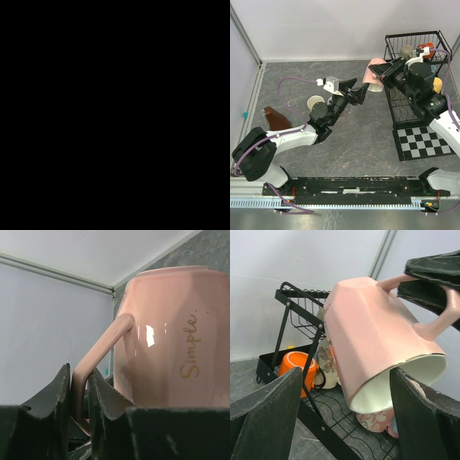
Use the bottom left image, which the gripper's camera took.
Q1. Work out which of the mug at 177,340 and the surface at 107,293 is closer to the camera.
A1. mug at 177,340

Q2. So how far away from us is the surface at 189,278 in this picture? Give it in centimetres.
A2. 12.3

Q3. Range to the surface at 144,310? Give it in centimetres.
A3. 12.8

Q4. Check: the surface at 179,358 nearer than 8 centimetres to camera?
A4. nope

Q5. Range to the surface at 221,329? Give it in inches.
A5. 4.9

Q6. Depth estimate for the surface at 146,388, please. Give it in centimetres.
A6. 13.0

